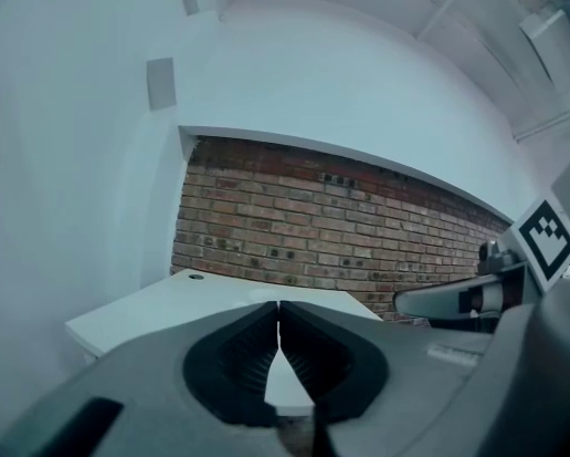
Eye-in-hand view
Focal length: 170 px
Q1. Please report the distance between the lens and the spot at [119, 163].
A1. About 18.6 inches

Q2. How far off is the spot at [380, 216] from the spot at [414, 303]?
A2. About 33.7 inches

Q3. How much depth separates the spot at [123, 157] from the spot at [363, 301]?
A3. About 14.3 inches

Q4. Camera distance of the spot at [380, 216]?
A4. About 34.7 inches

